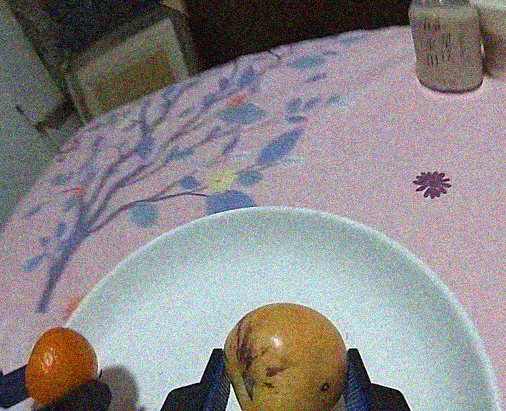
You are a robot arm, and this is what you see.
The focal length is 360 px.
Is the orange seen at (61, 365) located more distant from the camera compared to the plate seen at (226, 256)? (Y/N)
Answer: N
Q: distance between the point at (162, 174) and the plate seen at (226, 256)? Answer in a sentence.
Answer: Measured in 3D, the distance from the point at (162, 174) to the plate seen at (226, 256) is 7.1 inches.
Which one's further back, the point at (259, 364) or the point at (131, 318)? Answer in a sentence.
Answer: Of the pair the point at (259, 364) and the point at (131, 318), the one farther out is the point at (131, 318).
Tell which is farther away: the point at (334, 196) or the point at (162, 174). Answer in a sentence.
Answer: Given the point at (334, 196) and the point at (162, 174), the farther one from the lens is the point at (162, 174).
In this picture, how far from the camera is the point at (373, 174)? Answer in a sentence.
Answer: As far as I can tell, the point at (373, 174) is 9.8 inches from the camera.
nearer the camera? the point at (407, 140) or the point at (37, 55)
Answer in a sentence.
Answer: Comparing how far the point at (407, 140) and the point at (37, 55) are from the camera, the nearer is the point at (407, 140).
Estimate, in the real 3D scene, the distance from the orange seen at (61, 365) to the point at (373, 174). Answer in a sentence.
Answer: Measured in 3D, the distance from the orange seen at (61, 365) to the point at (373, 174) is 9.2 inches.
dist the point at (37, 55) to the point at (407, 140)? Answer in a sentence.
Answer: Measured in 3D, the distance from the point at (37, 55) to the point at (407, 140) is 64.6 inches.
